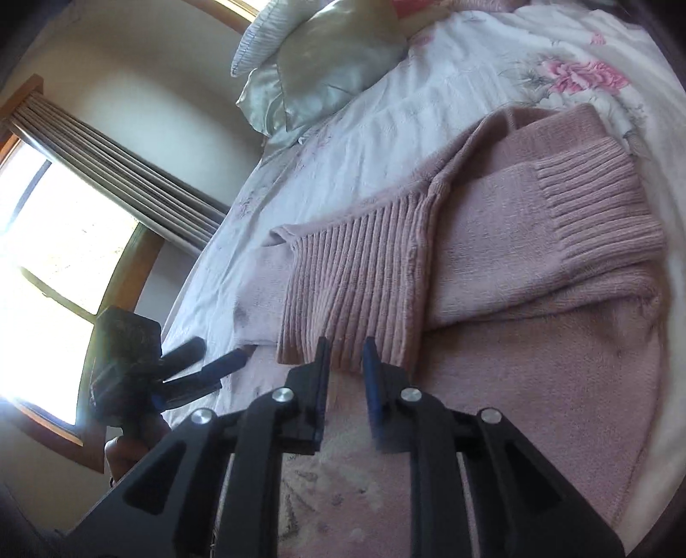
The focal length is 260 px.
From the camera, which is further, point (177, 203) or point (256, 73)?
point (177, 203)

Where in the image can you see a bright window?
(52,265)

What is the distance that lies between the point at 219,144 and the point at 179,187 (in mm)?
563

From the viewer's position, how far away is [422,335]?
17.3 centimetres

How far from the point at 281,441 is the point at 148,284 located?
150.9 centimetres

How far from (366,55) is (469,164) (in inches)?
22.86

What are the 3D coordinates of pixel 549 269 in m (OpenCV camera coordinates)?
(0.114, -0.006, 0.113)

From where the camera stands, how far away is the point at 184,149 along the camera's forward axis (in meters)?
1.334

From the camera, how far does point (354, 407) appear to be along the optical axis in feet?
0.598

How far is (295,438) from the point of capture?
67 mm

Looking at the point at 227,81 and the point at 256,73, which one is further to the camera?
the point at 227,81

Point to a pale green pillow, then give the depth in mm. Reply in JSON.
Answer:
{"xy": [326, 64], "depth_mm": 548}

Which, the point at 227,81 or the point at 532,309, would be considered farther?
the point at 227,81

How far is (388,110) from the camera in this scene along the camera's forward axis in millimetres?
370

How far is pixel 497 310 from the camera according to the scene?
0.135 meters

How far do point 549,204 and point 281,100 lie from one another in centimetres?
87.6

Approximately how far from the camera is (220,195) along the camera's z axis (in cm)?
148.8

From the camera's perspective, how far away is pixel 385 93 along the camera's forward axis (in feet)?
1.449

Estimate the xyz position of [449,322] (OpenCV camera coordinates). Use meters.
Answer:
(0.067, 0.026, 0.157)
